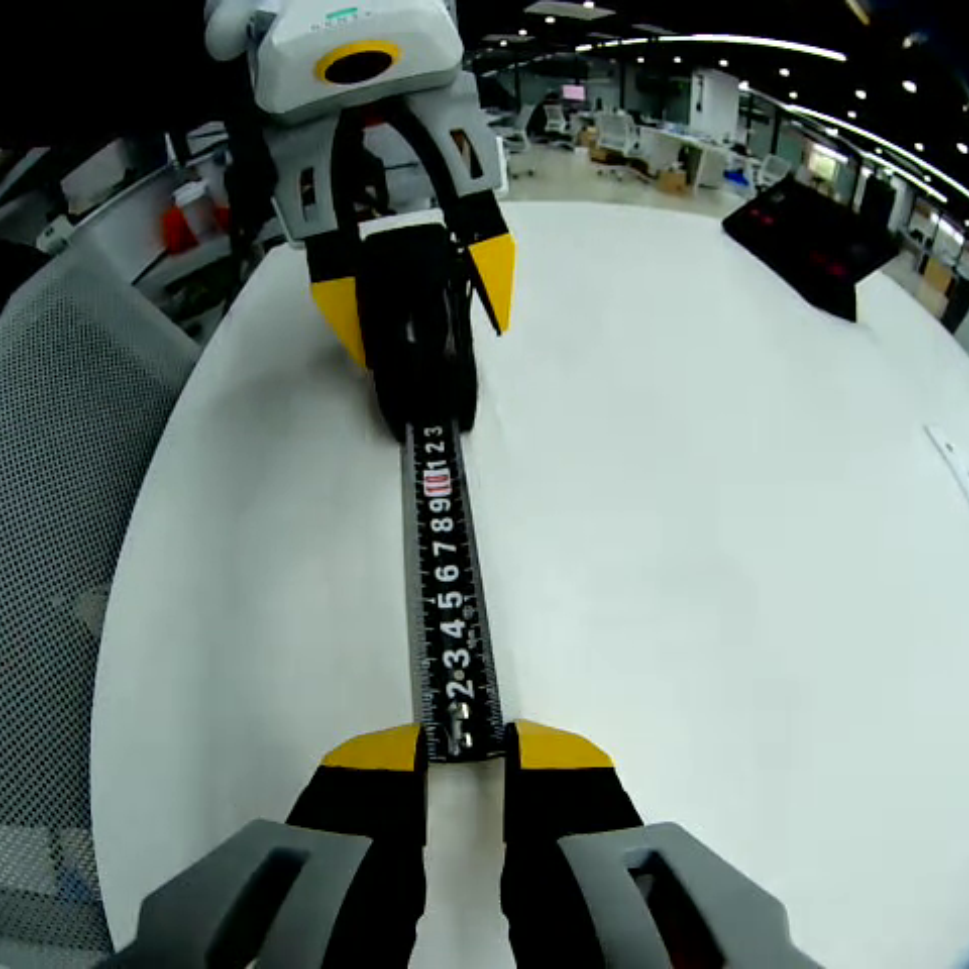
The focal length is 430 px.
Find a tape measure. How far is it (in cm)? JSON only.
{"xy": [459, 711], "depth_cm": 11.6}
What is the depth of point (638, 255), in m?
0.319
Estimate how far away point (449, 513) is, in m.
0.160
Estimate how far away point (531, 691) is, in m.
0.131
